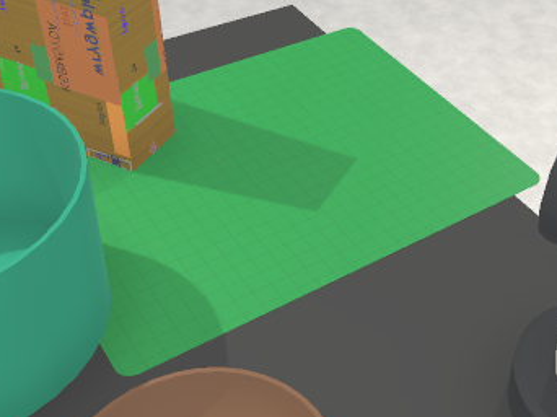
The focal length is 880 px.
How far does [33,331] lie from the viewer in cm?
51.9

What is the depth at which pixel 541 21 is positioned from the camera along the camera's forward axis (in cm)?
259.5

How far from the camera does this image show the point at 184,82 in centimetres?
80.6

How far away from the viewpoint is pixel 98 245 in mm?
573

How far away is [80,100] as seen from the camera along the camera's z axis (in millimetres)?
692

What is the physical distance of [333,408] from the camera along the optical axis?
1.784 feet
